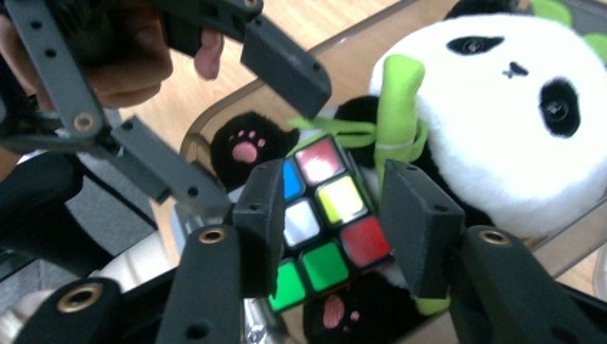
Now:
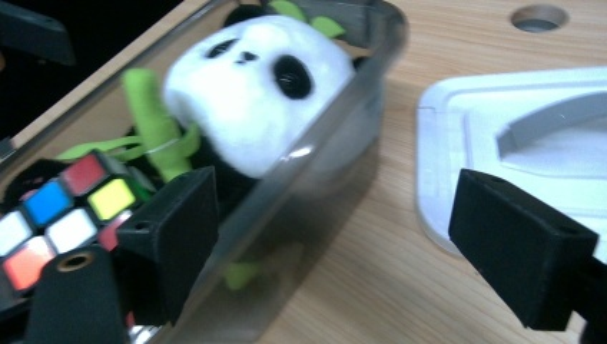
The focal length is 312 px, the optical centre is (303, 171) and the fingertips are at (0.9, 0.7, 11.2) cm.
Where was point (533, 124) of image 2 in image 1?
out of view
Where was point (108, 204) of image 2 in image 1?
[337, 203]
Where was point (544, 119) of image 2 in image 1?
out of view
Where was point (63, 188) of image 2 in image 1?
[298, 169]
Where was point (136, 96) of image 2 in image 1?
[398, 87]
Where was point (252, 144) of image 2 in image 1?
[491, 172]
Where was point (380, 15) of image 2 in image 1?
out of view
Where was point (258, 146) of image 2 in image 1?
[497, 176]
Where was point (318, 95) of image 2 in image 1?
[584, 137]
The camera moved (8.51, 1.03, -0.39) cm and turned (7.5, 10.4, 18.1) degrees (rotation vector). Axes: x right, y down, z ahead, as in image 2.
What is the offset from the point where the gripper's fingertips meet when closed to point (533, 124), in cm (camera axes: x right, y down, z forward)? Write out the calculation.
In image 1: out of view, so can't triangulate
Depth ≈ 21.6 cm
Right of the camera ≈ 16.1 cm
Down from the camera ≈ -3.3 cm
From the fingertips = (right, down, depth) - fingertips = (16.1, -3.3, 21.6) - (0.9, 0.7, 11.2) = (15.2, -4.0, 10.4) cm
Between the fingers? no
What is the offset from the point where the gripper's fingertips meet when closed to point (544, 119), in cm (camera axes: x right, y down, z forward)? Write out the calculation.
In image 1: out of view, so can't triangulate
Depth ≈ 21.2 cm
Right of the camera ≈ 16.6 cm
Down from the camera ≈ -3.6 cm
From the fingertips = (right, down, depth) - fingertips = (16.6, -3.6, 21.2) - (0.9, 0.7, 11.2) = (15.7, -4.3, 10.0) cm
Between the fingers? no
